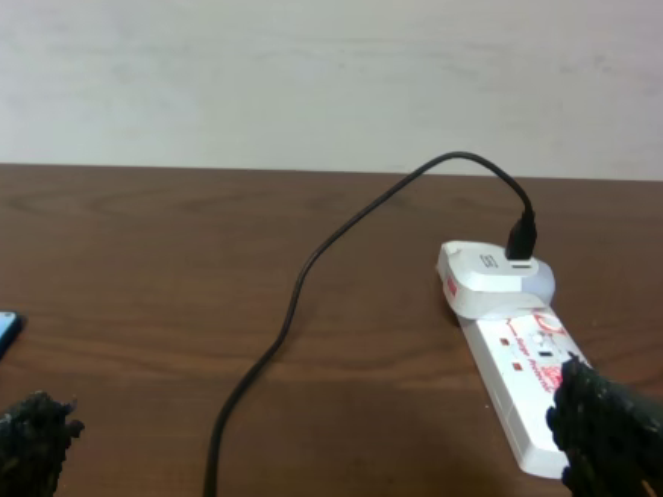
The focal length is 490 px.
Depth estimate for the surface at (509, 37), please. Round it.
0.54 m

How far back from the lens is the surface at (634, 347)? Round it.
0.37 m

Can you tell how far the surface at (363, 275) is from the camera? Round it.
0.43 m

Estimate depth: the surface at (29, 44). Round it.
0.52 m

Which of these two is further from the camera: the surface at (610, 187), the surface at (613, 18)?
the surface at (610, 187)

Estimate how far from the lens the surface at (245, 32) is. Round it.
0.52 m

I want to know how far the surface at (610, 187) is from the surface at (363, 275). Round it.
0.37 m

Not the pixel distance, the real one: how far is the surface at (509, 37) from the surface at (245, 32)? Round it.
0.28 m

